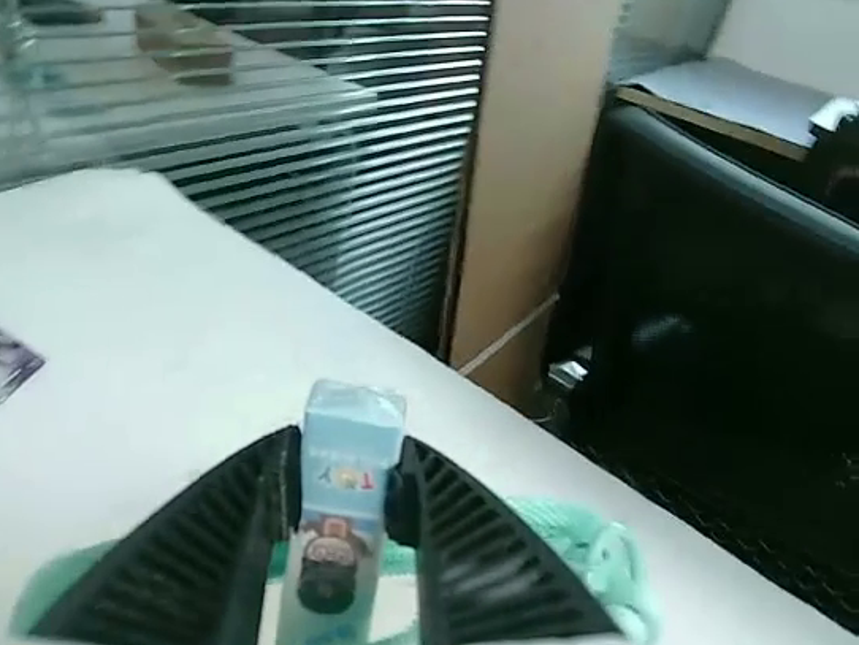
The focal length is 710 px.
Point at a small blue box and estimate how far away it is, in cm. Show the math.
Location: (352, 416)
Opposite edges: (299, 519), (384, 531)
Span in the image = sqrt((384 - 299)^2 + (531 - 519)^2) = 86 px
Physical span: about 1.6 cm
Distance from the camera = focal length * physical span / span in the image = 710 * 1.6 / 86 = 13.2 cm
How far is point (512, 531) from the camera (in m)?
0.106
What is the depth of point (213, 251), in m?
0.612
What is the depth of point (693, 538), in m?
0.443
